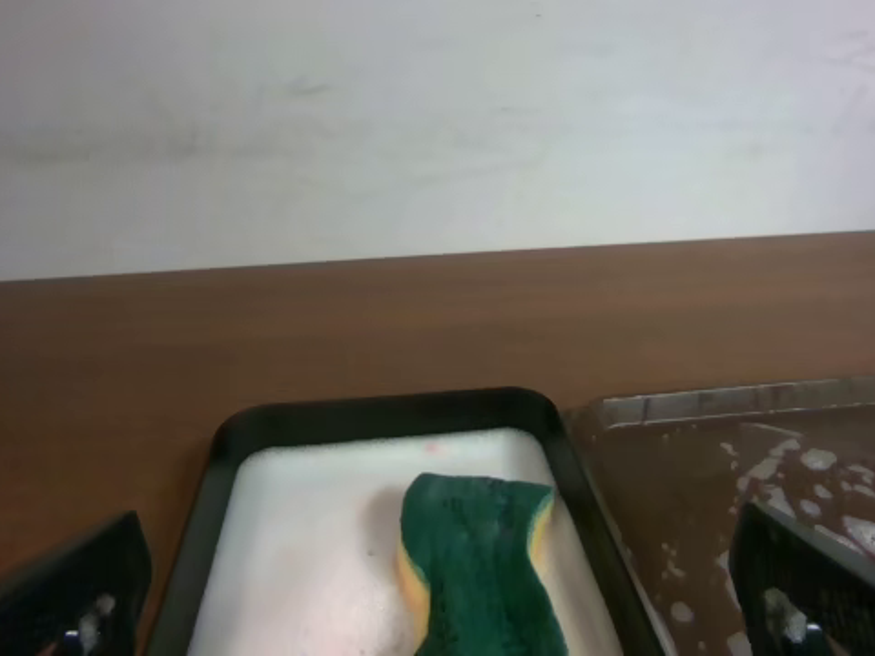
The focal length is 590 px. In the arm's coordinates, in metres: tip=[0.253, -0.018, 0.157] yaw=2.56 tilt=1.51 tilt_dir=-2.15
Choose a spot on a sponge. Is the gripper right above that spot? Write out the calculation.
Sponge: at (480, 556)
Where the gripper would land: below the picture
Error right in the picture ≈ 0.016 m
Error up in the picture ≈ 0.110 m
Picture right, in the arm's axes = (cos(yaw), sin(yaw)) = (cos(2.56), sin(2.56)) = (-0.836, 0.549)
Picture up, in the arm's axes = (-sin(yaw), cos(yaw)) = (-0.549, -0.836)
Move = error right × picture right + error up × picture up = 0.016 × (-0.836, 0.549) + 0.110 × (-0.549, -0.836) = (-0.074, -0.083) m
Goal = tip + move = (0.253, -0.018) + (-0.074, -0.083) = (0.179, -0.101) m
Distance to move = √((-0.074)² + (-0.083)²) = 0.111 m
Lined up (within 0.02 m)? 0.111 ≥ 0.02, so no
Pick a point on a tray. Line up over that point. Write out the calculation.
Tray: at (806, 392)
Where the gripper would land: below the picture
Error right in the picture ≈ 0.245 m
Error up in the picture ≈ 0.258 m
Picture right, in the arm's axes = (cos(yaw), sin(yaw)) = (cos(2.56), sin(2.56)) = (-0.836, 0.549)
Picture up, in the arm's axes = (-sin(yaw), cos(yaw)) = (-0.549, -0.836)
Move = error right × picture right + error up × picture up = 0.245 × (-0.836, 0.549) + 0.258 × (-0.549, -0.836) = (-0.346, -0.081) m
Goal = tip + move = (0.253, -0.018) + (-0.346, -0.081) = (-0.093, -0.099) m
Distance to move = √((-0.346)² + (-0.081)²) = 0.355 m
Lined up before moving (within 0.02 m)? 0.355 ≥ 0.02, so no
